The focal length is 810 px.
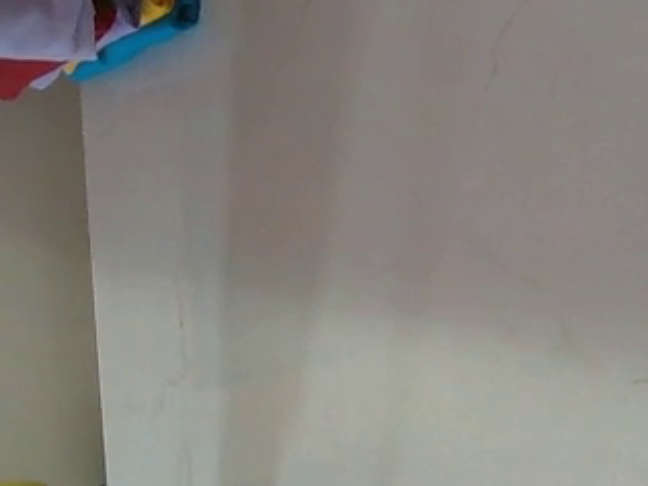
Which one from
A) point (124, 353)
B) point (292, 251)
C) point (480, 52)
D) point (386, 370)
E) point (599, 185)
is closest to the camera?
point (599, 185)

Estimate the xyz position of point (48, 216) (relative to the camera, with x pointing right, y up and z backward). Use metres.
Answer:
(-0.271, 0.027, -0.851)

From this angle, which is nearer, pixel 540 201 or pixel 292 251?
pixel 540 201

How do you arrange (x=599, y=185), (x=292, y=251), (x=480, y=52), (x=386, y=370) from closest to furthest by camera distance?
(x=599, y=185), (x=480, y=52), (x=386, y=370), (x=292, y=251)

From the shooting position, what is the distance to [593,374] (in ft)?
1.051

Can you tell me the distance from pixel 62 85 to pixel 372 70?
514 millimetres

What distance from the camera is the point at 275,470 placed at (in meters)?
0.551

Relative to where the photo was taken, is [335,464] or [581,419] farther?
[335,464]

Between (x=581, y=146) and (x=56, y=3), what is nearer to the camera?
(x=581, y=146)

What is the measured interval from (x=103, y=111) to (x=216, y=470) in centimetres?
34.2

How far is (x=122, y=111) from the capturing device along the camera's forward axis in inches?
28.66

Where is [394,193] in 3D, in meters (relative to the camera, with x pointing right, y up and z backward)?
(0.038, 0.026, -0.421)

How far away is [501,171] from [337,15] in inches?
6.02

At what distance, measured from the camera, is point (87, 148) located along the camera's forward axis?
80.6cm

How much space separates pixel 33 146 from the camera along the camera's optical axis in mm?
840

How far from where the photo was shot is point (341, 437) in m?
0.481

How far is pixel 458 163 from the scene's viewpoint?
0.378m

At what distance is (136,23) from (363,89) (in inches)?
8.38

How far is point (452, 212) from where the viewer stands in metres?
0.384

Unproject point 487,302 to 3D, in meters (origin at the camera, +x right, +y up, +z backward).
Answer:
(0.076, -0.028, -0.369)

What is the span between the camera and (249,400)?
57.4 centimetres

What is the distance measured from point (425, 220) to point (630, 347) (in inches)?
5.16

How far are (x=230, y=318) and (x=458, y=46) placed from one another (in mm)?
290
